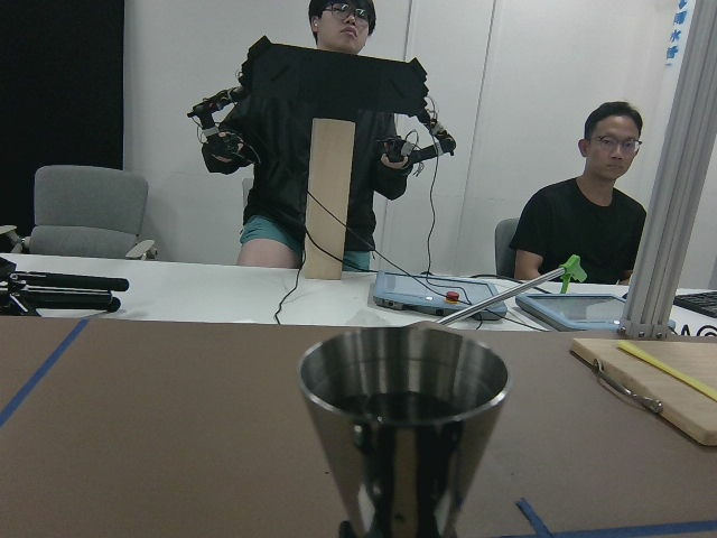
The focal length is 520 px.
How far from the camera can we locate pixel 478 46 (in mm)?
2546

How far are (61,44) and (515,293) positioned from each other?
6.542ft

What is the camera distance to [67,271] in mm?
1171

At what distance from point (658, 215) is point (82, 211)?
207.5 centimetres

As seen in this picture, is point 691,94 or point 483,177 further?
point 483,177

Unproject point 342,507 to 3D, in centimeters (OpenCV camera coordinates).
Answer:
(-1.2, 16.8, 37.1)

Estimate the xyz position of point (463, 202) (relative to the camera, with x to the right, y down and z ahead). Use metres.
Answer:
(0.551, -0.368, 2.755)

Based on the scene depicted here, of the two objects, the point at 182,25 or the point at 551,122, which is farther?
the point at 551,122

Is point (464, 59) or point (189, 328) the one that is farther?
point (464, 59)

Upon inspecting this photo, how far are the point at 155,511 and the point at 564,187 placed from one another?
6.014ft

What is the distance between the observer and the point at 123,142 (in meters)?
2.299

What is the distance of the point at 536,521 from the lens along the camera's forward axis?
0.379 metres

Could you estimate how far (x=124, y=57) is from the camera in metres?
2.202

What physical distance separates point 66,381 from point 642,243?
772 mm

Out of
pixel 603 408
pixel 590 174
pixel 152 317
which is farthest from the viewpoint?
pixel 590 174

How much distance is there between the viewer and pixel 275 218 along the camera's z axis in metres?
1.630

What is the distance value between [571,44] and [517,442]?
8.800 ft

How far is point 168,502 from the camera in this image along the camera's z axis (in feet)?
1.174

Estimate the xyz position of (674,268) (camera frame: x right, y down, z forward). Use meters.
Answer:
(0.471, -0.005, 0.775)

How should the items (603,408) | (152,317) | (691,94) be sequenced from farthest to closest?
1. (152,317)
2. (691,94)
3. (603,408)

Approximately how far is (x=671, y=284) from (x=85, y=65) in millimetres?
2207

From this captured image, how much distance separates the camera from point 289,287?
48.41 inches

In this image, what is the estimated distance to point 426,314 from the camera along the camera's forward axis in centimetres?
112.8
